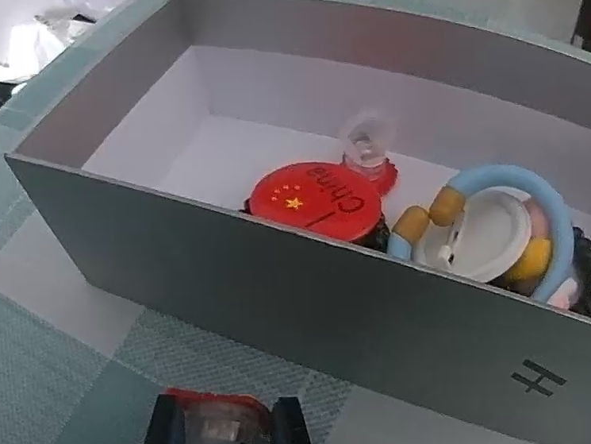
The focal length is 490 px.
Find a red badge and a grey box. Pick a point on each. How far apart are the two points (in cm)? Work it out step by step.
Red badge: at (329, 201), depth: about 15.0 cm
Grey box: at (140, 168), depth: about 17.2 cm
Gap in the image plane: about 6.6 cm
Depth gap = 17.2 - 15.0 = 2.2 cm
Total distance = sqrt(gap in the image plane^2 + depth gap^2) = sqrt(6.6^2 + 2.2^2) = 7.0 cm
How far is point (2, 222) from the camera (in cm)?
19.2
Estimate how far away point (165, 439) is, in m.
0.098
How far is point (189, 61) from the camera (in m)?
0.178
